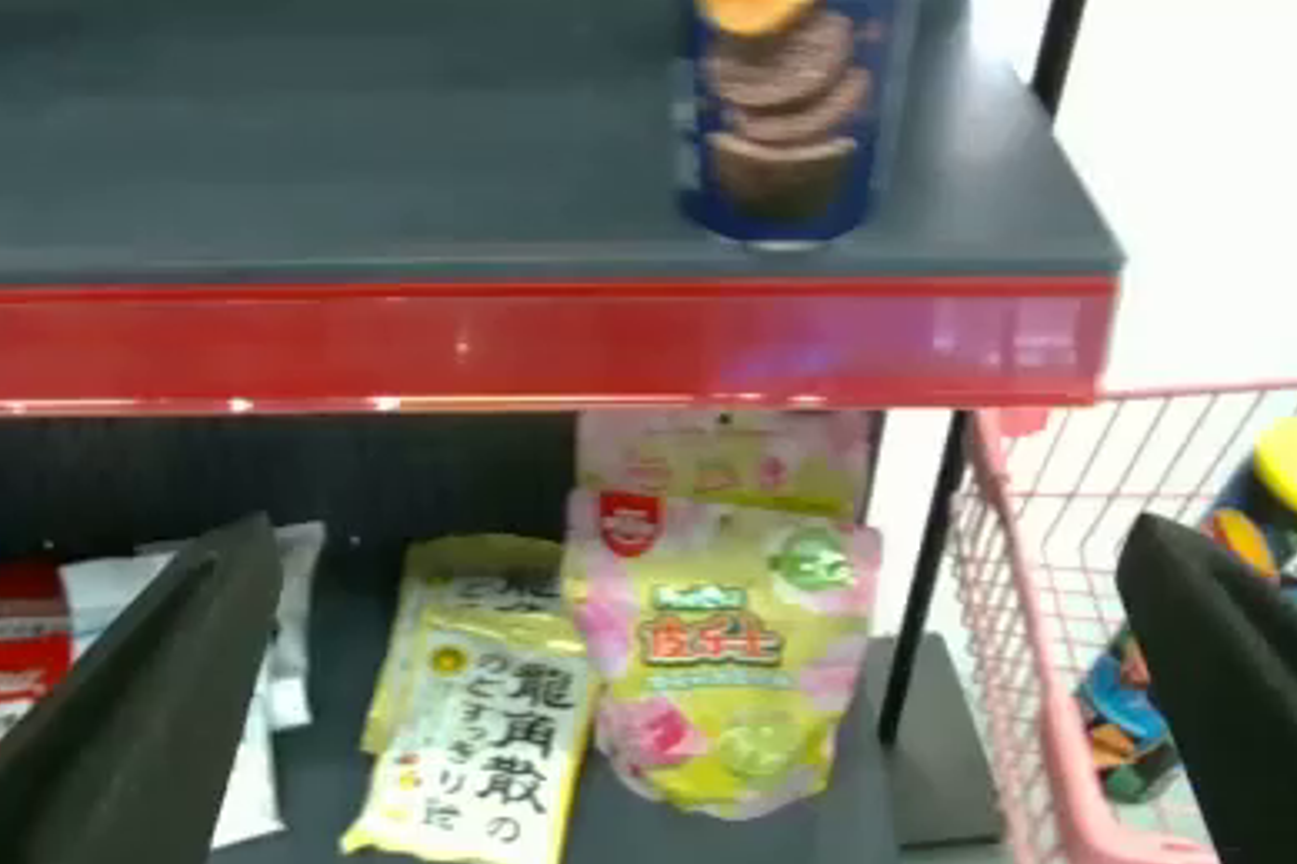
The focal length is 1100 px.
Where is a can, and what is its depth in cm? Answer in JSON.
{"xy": [795, 55], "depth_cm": 30.5}
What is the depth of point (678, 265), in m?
0.342
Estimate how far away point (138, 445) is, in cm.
77.3
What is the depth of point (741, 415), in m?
0.640
